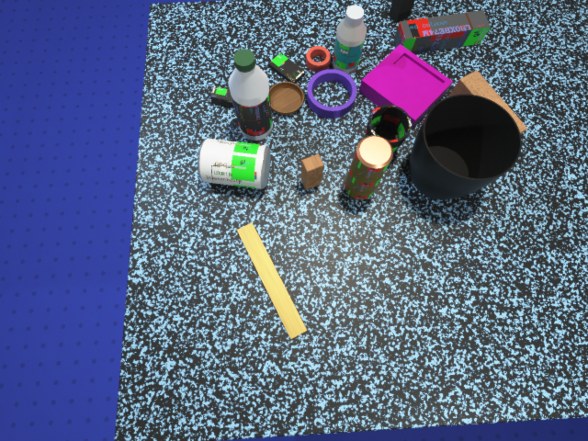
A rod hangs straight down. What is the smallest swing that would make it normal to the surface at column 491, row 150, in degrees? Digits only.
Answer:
82
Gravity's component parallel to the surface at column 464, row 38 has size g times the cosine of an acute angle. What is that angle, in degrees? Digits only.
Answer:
0
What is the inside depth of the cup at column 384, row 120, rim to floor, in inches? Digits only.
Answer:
3
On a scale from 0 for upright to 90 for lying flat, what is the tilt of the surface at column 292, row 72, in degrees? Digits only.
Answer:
90
